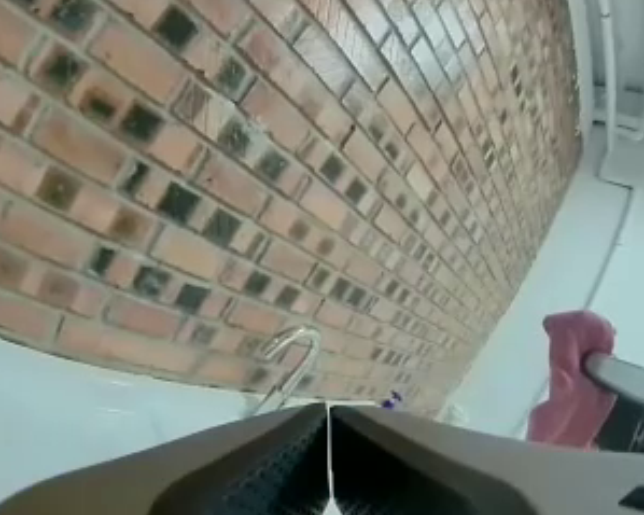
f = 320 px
Where along the depth axis is the spot at pixel (61,160), counting from the camera in mm? -> approximately 319 millimetres
In this picture, how far from the camera is the cloth at pixel (574,371) in mm? -> approximately 264 millimetres
Distance from the cloth at pixel (574,371) to the spot at pixel (589,16) in mm? -> approximately 1883 millimetres
